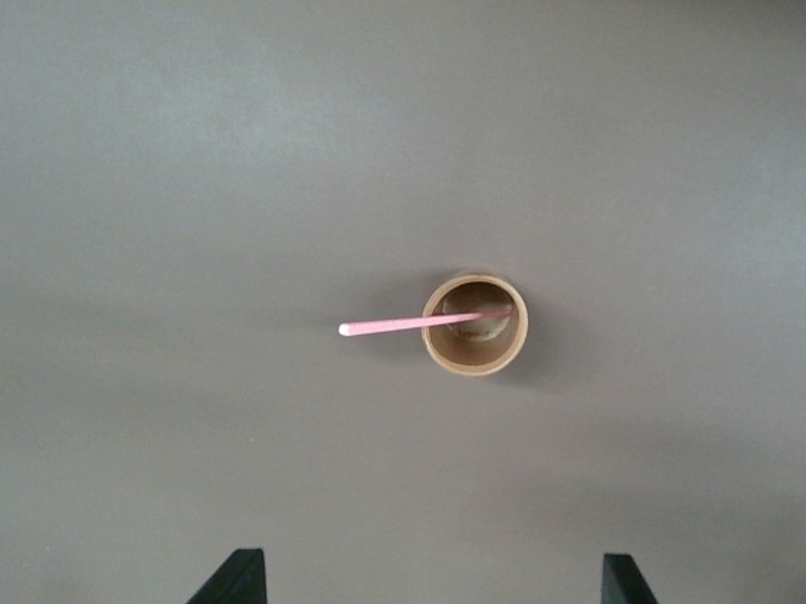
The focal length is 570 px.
How far up or down in the gripper frame must the TCP shift to be aligned with the chopstick @ (416, 320)?
up: 2.2 inches
How far must you still advance to be level with the chopstick @ (416, 320)?
10.4 inches
Give me the side offset to the chopstick @ (416, 320), measured from the fingertips.
left: 1.2 inches
